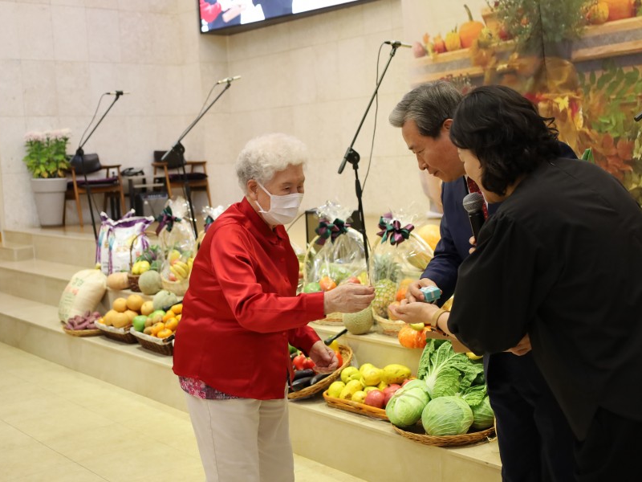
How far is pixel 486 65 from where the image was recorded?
606 cm

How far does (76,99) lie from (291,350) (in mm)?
6845

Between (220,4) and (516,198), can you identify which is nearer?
(516,198)

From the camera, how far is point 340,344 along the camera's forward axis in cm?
416

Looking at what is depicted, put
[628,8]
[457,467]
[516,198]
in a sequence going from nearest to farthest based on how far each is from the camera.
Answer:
[516,198] → [457,467] → [628,8]

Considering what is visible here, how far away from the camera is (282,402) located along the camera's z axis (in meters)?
2.52

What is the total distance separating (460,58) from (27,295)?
14.6 feet

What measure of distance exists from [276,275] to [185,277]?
3.01 metres

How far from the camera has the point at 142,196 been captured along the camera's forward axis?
9.45 meters

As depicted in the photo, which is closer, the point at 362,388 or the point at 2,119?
the point at 362,388

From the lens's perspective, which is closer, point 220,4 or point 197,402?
point 197,402

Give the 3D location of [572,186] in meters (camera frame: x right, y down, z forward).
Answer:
(0.50, -0.11, 1.55)

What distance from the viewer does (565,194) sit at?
1.54 metres

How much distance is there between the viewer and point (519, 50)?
19.0 feet

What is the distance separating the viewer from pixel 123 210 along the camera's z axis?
9.53 metres

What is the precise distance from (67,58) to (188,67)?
5.29ft

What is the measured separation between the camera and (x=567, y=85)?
18.2ft

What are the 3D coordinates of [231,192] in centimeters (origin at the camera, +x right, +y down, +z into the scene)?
(-124, -67, 1088)

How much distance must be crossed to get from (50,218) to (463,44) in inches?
219

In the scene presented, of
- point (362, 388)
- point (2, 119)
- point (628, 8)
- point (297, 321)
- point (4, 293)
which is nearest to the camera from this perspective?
point (297, 321)

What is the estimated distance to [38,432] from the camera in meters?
4.41

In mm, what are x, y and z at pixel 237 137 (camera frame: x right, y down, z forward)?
(-1143, -1419, 10810)

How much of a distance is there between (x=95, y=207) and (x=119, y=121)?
1.18 m
